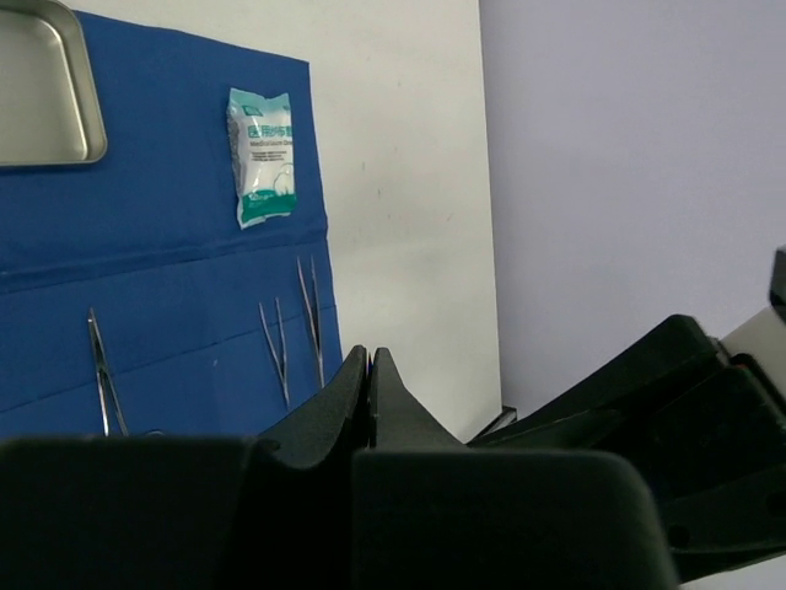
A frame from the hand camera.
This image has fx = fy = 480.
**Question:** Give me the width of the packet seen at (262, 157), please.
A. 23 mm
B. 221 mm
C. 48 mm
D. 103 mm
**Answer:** C. 48 mm

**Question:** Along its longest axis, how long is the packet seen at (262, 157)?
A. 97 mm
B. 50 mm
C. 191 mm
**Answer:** A. 97 mm

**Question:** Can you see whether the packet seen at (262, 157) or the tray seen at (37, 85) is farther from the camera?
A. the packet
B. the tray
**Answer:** A. the packet

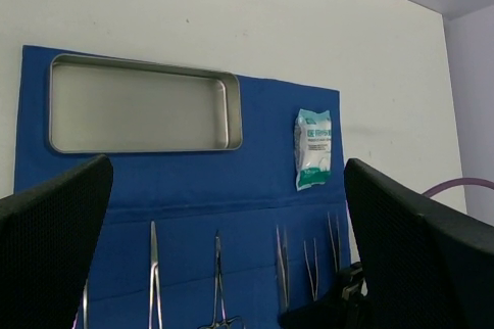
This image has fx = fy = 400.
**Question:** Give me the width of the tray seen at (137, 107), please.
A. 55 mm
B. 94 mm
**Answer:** B. 94 mm

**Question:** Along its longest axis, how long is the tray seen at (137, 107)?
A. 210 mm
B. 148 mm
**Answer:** A. 210 mm

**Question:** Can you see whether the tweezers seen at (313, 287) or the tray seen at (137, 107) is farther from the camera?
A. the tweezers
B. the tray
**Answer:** A. the tweezers

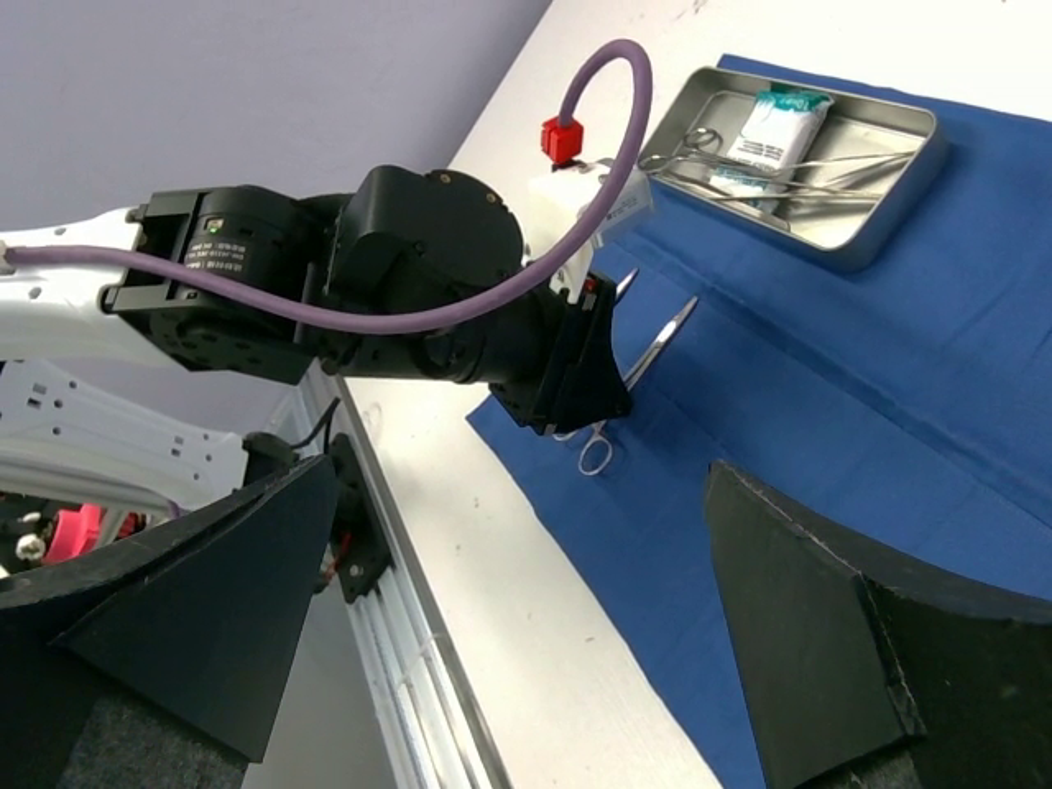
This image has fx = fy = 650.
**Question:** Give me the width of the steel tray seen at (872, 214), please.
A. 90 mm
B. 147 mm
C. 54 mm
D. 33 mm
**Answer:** A. 90 mm

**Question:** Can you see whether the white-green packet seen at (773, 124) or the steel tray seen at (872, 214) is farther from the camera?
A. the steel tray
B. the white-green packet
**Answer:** B. the white-green packet

